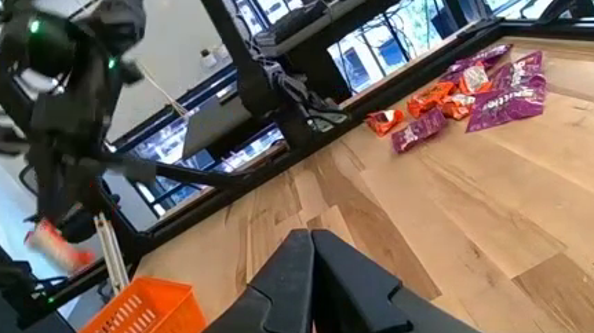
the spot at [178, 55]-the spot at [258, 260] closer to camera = spot at [258, 260]
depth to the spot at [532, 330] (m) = 0.27
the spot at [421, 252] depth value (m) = 0.39
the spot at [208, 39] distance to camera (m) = 3.30
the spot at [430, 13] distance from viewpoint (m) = 3.03
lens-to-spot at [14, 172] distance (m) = 3.14
